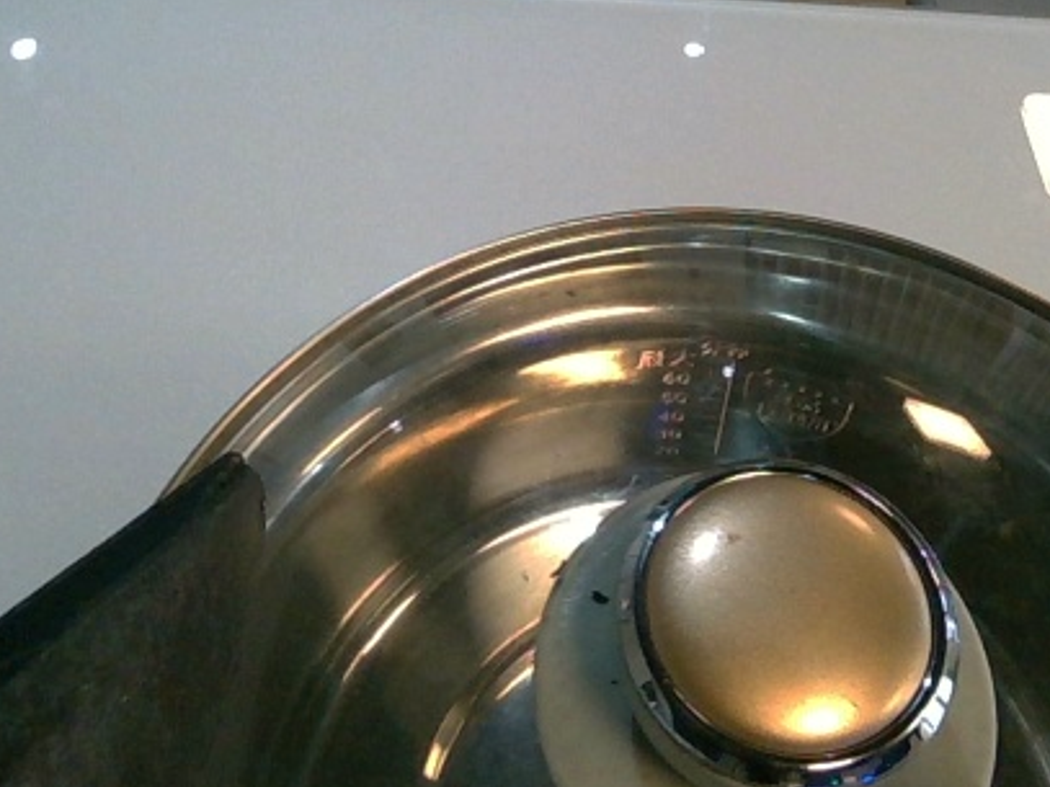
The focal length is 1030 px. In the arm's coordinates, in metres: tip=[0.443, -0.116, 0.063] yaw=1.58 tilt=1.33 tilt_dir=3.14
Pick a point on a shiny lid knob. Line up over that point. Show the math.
Shiny lid knob: at (795, 625)
Spot straight below the gripper: (645, 665)
Error right in the picture ~ 0.019 m
Error up in the picture ~ 0.005 m
Picture right, in the arm's axes = (cos(yaw), sin(yaw)) = (cos(1.58), sin(1.58)) = (-0.009, 1.000)
Picture up, in the arm's axes = (-sin(yaw), cos(yaw)) = (-1.000, -0.009)
Move = error right * picture right + error up * picture up = 0.019 * (-0.009, 1.000) + 0.005 * (-1.000, -0.009) = (-0.005, 0.019) m
Goal = tip + move = (0.443, -0.116) + (-0.005, 0.019) = (0.438, -0.097) m
Distance to move = sqrt((-0.005)**2 + 0.019**2) = 0.01965 m
Already lined up (within 0.02 m)? 0.01965 < 0.02, so yes
